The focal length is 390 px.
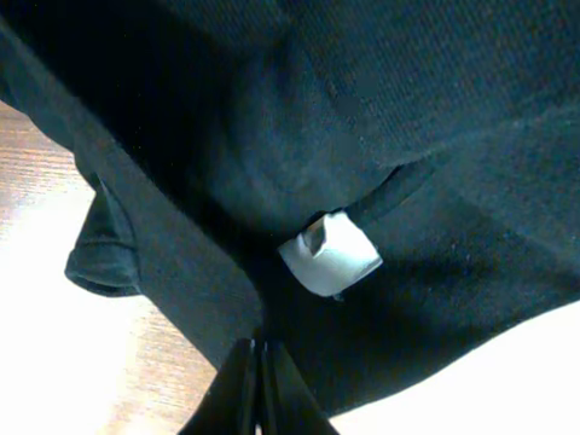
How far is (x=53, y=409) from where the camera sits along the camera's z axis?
25.7cm

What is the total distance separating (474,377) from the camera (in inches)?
8.13

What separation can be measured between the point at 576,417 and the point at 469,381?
0.054 metres

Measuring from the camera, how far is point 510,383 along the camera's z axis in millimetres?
205

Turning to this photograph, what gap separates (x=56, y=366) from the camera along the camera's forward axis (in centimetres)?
24.2

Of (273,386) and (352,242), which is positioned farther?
(352,242)

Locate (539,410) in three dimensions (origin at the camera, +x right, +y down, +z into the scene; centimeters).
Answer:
(12.6, 9.8, 20.9)

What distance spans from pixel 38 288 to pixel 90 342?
45 millimetres

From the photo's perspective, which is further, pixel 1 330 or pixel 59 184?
pixel 1 330

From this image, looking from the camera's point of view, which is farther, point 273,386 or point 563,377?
point 563,377

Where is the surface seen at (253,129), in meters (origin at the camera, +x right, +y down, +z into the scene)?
(-0.014, -0.032, 0.141)

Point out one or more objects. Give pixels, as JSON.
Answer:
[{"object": "small white tag", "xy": [331, 256]}]

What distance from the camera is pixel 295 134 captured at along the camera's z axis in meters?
0.133

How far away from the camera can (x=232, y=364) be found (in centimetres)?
7.7

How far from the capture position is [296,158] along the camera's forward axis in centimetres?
13.8

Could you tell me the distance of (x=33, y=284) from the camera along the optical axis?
21.9 cm

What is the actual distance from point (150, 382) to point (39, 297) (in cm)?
8.5

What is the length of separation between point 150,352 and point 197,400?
0.140 ft
